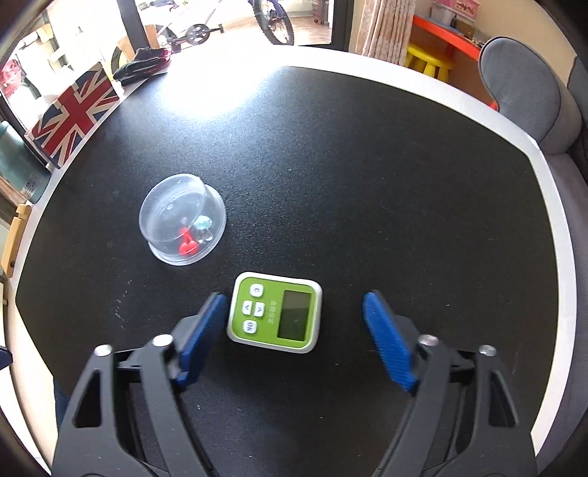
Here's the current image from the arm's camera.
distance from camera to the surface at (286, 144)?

Roughly 16.8 cm

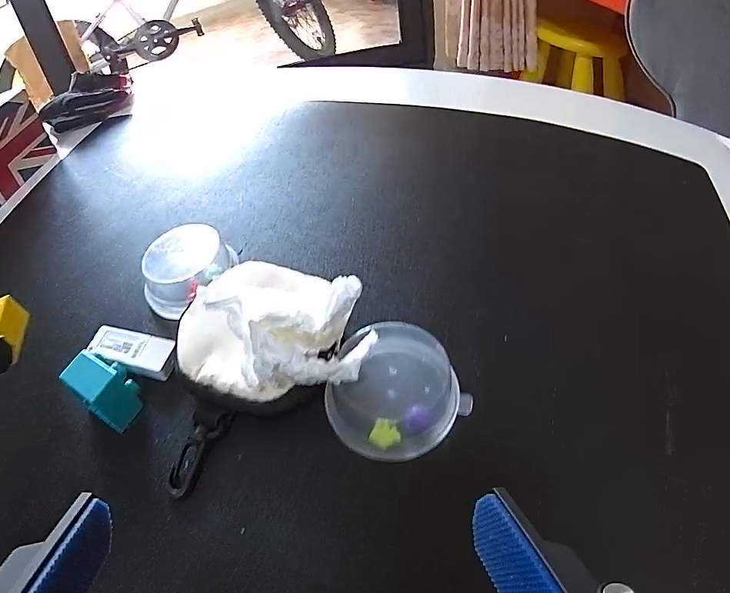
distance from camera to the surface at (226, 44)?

Roughly 159.3 cm

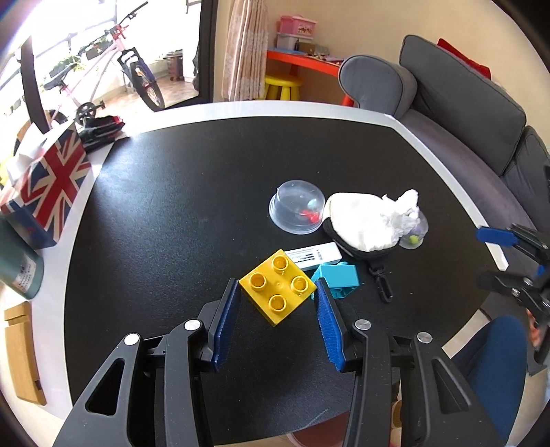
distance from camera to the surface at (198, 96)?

Roughly 115.8 cm

